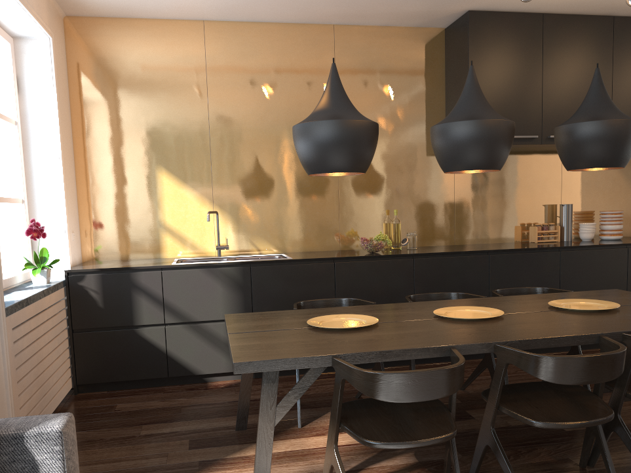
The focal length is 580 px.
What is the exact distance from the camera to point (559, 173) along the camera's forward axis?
17.8 feet

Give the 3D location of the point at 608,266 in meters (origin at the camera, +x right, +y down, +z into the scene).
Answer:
(2.44, 0.25, 4.78)

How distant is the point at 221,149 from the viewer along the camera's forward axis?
4860 millimetres

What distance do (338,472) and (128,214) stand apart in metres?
3.17

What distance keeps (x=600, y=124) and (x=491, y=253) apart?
73.8 inches

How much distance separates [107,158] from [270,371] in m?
3.06

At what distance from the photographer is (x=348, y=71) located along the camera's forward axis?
16.5 feet

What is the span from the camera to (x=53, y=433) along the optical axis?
162 centimetres

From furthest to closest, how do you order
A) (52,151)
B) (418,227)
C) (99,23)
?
(418,227)
(99,23)
(52,151)

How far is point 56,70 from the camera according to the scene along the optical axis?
420 centimetres

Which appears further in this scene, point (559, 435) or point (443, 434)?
point (559, 435)

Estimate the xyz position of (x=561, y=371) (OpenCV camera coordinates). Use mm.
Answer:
(928, 506, 2140)

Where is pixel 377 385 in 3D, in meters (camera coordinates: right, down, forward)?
(0.22, 0.53, 2.02)

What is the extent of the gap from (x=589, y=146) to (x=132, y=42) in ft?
11.5

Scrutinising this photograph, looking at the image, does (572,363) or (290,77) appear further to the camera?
(290,77)

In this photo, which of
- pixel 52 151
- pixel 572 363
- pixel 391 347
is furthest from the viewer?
pixel 52 151

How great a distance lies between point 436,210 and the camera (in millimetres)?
5230

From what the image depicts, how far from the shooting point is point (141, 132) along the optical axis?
4737mm

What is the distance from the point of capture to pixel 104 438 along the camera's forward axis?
3217 millimetres

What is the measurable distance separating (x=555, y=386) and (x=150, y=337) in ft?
8.99

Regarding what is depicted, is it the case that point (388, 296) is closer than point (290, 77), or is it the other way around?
point (388, 296)

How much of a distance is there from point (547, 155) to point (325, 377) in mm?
2968

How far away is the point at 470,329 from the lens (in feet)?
8.63
